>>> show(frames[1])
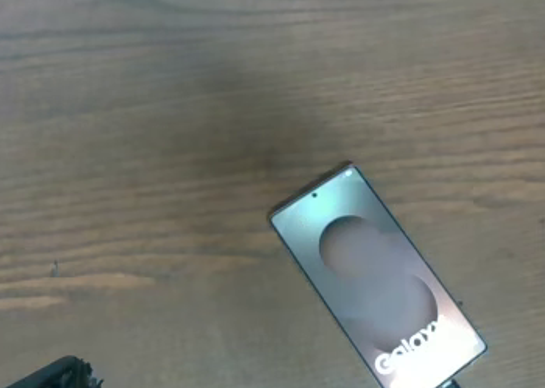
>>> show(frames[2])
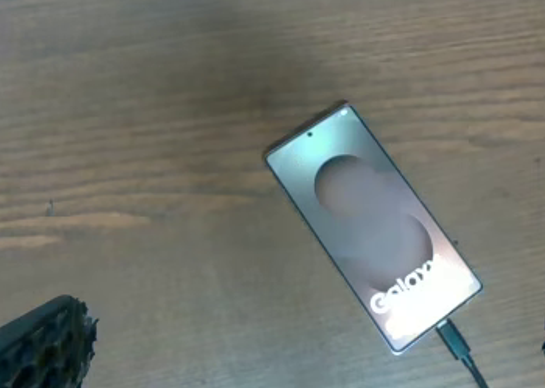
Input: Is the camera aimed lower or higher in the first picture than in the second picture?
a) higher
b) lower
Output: a
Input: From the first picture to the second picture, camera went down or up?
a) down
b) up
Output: a
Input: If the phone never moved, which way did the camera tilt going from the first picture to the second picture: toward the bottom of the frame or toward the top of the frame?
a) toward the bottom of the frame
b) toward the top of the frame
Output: a
